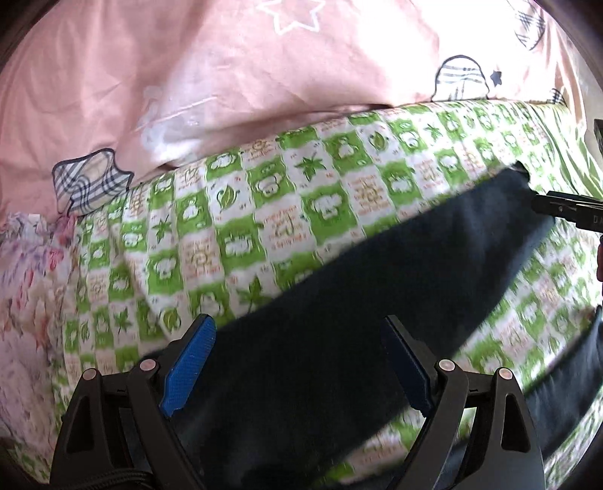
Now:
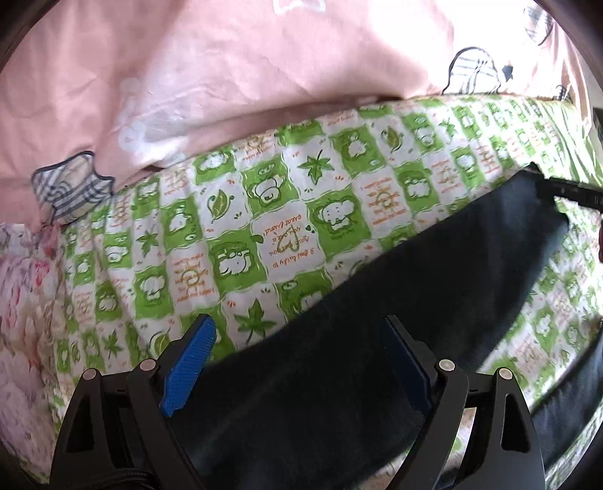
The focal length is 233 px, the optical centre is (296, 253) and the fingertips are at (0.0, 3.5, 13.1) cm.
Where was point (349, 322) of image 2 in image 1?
[334, 294]
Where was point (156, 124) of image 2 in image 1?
[174, 127]
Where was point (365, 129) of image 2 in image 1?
[354, 134]
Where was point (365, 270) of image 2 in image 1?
[350, 253]
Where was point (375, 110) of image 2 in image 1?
[364, 117]
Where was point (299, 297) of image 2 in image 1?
[293, 274]
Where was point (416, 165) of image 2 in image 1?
[400, 164]
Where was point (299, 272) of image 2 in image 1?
[293, 253]
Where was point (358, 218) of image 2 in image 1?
[346, 209]
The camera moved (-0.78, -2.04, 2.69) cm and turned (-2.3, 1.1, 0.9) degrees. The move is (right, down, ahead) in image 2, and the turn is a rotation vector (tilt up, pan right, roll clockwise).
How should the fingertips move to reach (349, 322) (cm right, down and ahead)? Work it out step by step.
In image 1: (334, 294)
Lens distortion: too large to triangulate
Estimated depth ~ 13.9 cm
Right of the camera ~ 3.3 cm
Down from the camera ~ 4.4 cm
Offset = (right, down, depth) - fingertips = (3.3, 4.4, 13.9) - (0.0, 3.5, 13.1) = (3.3, 0.9, 0.8) cm
Would the fingertips close on that exact spot? maybe
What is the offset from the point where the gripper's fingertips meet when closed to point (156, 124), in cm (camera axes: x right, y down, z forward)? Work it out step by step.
In image 1: (174, 127)
Lens distortion: too large to triangulate
Estimated depth ~ 14.2 cm
Right of the camera ~ -11.3 cm
Down from the camera ~ -10.5 cm
Offset = (right, down, depth) - fingertips = (-11.3, -10.5, 14.2) - (0.0, 3.5, 13.1) = (-11.3, -14.0, 1.1) cm
Would the fingertips close on that exact spot? no
